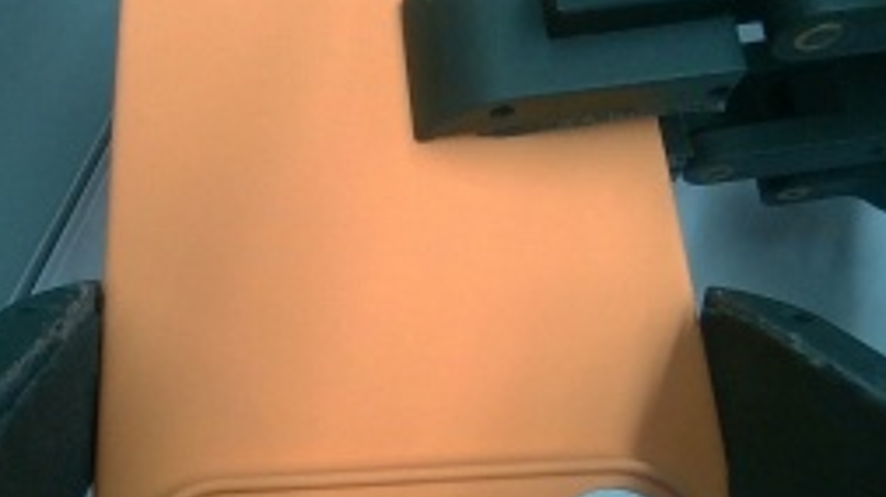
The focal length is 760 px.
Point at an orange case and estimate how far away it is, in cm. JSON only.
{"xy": [407, 351], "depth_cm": 8.7}
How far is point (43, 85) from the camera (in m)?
0.175
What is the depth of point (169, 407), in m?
0.087
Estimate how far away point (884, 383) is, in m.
0.067
